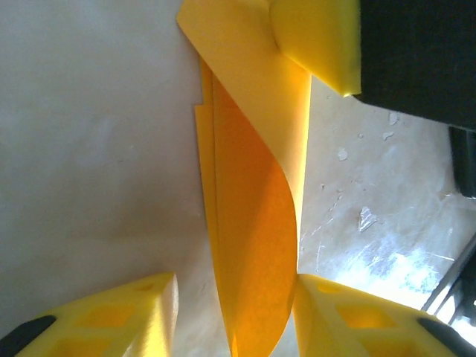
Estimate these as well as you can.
Estimate how far the folded paper seen at column 253, row 187 sits to the left or right of the gripper tips.
=> Right 6mm.
If we only count the gripper's forward direction, how far is the folded paper seen at column 253, row 187 from the fingertips?
A: 16mm
B: 27mm
=> A
